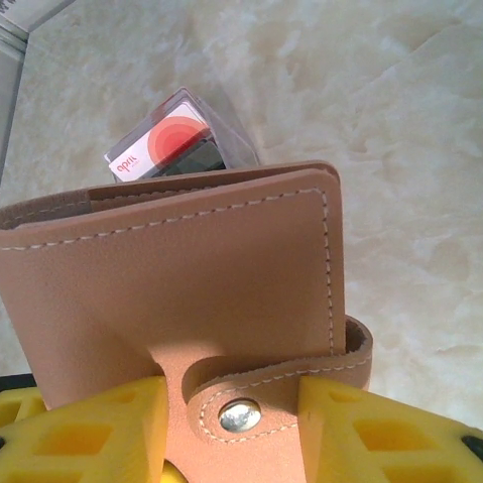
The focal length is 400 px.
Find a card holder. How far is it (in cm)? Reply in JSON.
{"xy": [170, 272], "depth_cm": 7.4}
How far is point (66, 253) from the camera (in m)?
0.070
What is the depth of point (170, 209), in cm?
7.0
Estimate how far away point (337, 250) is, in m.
0.077
